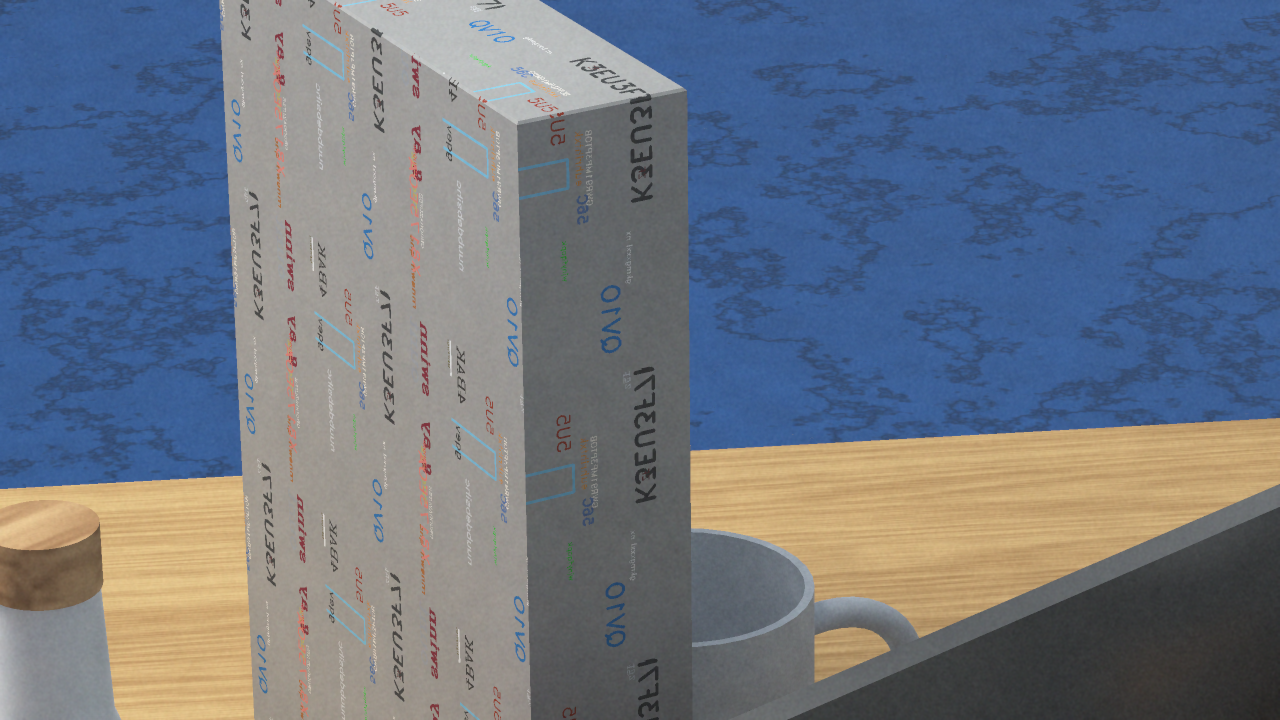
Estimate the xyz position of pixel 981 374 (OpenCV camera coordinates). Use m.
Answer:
(0.272, 0.012, 3.887)

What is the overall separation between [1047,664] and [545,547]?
6.13 inches

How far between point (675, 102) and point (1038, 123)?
120.08 inches

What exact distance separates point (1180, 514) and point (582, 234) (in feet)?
1.525

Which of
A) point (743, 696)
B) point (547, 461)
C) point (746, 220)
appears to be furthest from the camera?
point (746, 220)

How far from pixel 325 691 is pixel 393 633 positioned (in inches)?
2.68

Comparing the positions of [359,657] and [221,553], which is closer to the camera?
[359,657]

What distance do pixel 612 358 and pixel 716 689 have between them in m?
0.161

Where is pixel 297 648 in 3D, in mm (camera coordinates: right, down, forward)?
(-111, 93, 1581)

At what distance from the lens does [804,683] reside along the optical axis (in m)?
1.545

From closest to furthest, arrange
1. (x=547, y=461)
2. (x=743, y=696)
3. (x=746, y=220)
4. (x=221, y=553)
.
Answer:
(x=547, y=461), (x=743, y=696), (x=221, y=553), (x=746, y=220)

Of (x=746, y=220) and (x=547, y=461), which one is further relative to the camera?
(x=746, y=220)

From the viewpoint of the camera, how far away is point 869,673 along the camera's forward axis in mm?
1398

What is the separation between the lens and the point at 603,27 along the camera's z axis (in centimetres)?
465.7

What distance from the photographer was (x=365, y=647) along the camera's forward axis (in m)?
1.530

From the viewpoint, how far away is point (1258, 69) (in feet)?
14.857

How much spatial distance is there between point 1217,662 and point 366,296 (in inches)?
11.19

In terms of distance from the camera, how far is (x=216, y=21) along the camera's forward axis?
4686 millimetres

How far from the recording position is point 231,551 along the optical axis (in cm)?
176.2

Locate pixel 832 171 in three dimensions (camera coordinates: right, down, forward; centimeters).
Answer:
(16.9, -16.6, 430.1)

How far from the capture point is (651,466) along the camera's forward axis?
4.654 feet

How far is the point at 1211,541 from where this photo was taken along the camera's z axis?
1480 mm
